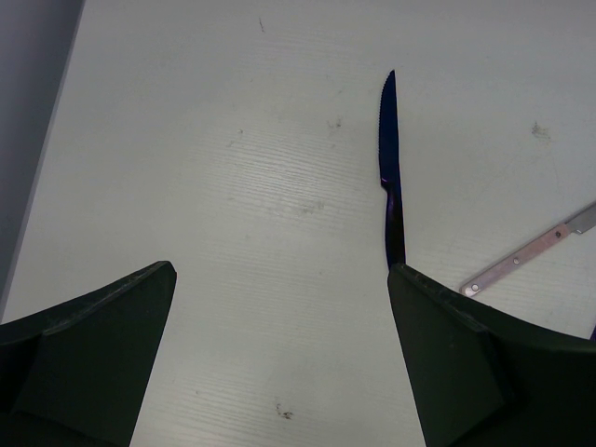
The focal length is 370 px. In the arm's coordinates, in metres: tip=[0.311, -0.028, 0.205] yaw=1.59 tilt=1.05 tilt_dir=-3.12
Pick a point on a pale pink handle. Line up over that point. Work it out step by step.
Pale pink handle: pixel (555, 235)
Where the gripper would land: (291, 281)
Gap right in the picture ≈ 0.243 m
Gap up in the picture ≈ 0.041 m
Picture right, in the arm's axes = (cos(yaw), sin(yaw)) = (cos(1.59), sin(1.59)) = (-0.019, 1.000)
Picture up, in the arm's axes = (-sin(yaw), cos(yaw)) = (-1.000, -0.019)
Move = gap right × picture right + gap up × picture up = 0.243 × (-0.019, 1.000) + 0.041 × (-1.000, -0.019) = (-0.046, 0.242) m
New position = tip + move = (0.311, -0.028) + (-0.046, 0.242) = (0.265, 0.214) m
Distance to move = √((-0.046)² + 0.242²) = 0.246 m
Lined up before the move (within 0.02 m)? 0.246 ≥ 0.02, so no
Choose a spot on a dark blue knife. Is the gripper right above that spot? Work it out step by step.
Dark blue knife: pixel (387, 116)
Where the gripper would land: (291, 281)
Gap right in the picture ≈ 0.093 m
Gap up in the picture ≈ 0.157 m
Picture right, in the arm's axes = (cos(yaw), sin(yaw)) = (cos(1.59), sin(1.59)) = (-0.019, 1.000)
Picture up, in the arm's axes = (-sin(yaw), cos(yaw)) = (-1.000, -0.019)
Move = gap right × picture right + gap up × picture up = 0.093 × (-0.019, 1.000) + 0.157 × (-1.000, -0.019) = (-0.159, 0.090) m
New position = tip + move = (0.311, -0.028) + (-0.159, 0.090) = (0.152, 0.062) m
Distance to move = √((-0.159)² + 0.090²) = 0.183 m
Lined up (within 0.02 m)? 0.183 ≥ 0.02, so no
